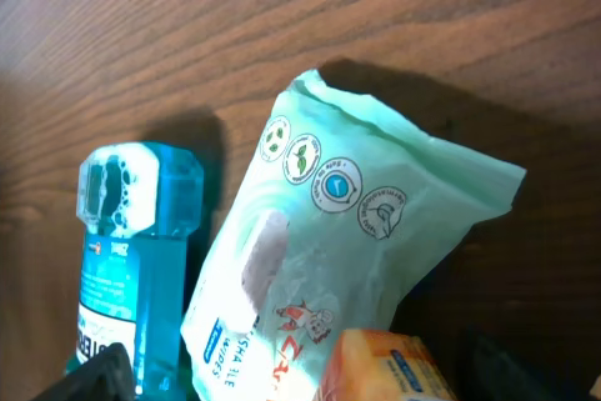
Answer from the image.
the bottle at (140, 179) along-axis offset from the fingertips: 7.7 cm.
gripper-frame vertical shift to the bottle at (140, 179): 2.2 cm up.
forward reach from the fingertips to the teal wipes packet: 1.9 cm.
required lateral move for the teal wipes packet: Right.
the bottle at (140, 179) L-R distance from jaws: 5.5 cm left.
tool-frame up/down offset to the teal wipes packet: 3.7 cm up.
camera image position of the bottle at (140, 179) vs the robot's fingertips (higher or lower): Higher.
